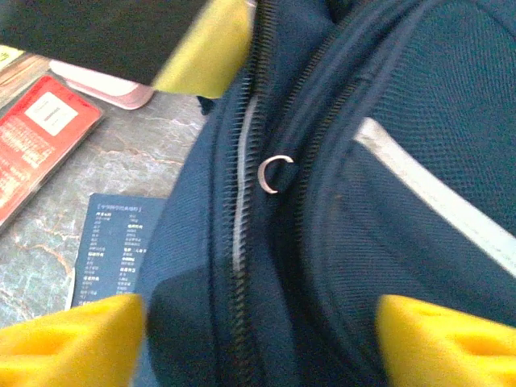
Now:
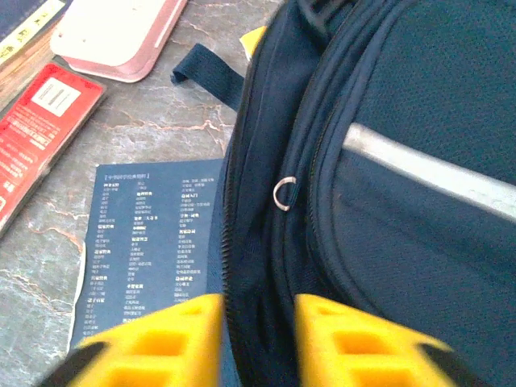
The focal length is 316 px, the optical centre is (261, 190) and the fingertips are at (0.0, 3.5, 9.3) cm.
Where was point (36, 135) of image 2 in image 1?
[29, 151]
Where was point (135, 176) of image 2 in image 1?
[127, 208]
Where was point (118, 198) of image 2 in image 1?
[109, 228]
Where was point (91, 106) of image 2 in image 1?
[87, 128]
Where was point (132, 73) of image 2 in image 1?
[131, 102]
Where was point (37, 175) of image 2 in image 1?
[28, 192]
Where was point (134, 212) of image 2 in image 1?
[124, 243]
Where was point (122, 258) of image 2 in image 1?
[109, 286]
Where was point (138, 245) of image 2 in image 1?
[126, 275]
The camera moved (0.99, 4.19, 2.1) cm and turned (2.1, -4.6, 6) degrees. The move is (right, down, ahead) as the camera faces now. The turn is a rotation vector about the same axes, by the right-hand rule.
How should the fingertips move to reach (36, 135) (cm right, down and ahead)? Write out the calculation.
In image 1: (29, 151)
Lens distortion: small
With the camera's turn undone = (29, 151) rotated by (-2.1, 4.6, -6) degrees = (64, 186)
Shift in y = 186 - 135 = 51 px
Pixels from centre = 186 - 190 = -4 px
Depth = (focal length × move down - pixels from centre × move ahead) / shift = (316 × 4.19 - (-4) × 2.1) / 51 = (1324.04 - (-8.4)) / 51 = 1332.44 / 51 = 26.1 cm
Right of the camera ≈ -18.8 cm
Down from the camera ≈ -4.6 cm
From the fingertips = (right, down, depth) - fingertips = (-18.8, -4.6, 26.1) - (0.0, 3.5, 9.3) = (-18.8, -8.1, 16.8) cm
Would the fingertips close on that exact spot? no
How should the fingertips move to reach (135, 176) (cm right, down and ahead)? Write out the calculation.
In image 1: (127, 208)
Lens distortion: small
With the camera's turn undone = (127, 208) rotated by (-2.1, 4.6, -6) degrees = (159, 231)
Shift in y = 231 - 176 = 55 px
Pixels from centre = 231 - 190 = 41 px
Depth = (focal length × move down - pixels from centre × move ahead) / shift = (316 × 4.19 - 41 × 2.1) / 55 = (1324.04 - 86.1) / 55 = 1237.94 / 55 = 22.5 cm
Right of the camera = (x - centre x) × depth / focal length = (135 - 261) × 22.5 / 316 = -9.0 cm
Down from the camera = (y - centre y) × depth / focal length = (176 - 190) × 22.5 / 316 = -1.0 cm
From the fingertips = (right, down, depth) - fingertips = (-9.0, -1.0, 22.5) - (0.0, 3.5, 9.3) = (-9.0, -4.5, 13.2) cm
Would the fingertips close on that exact spot? no
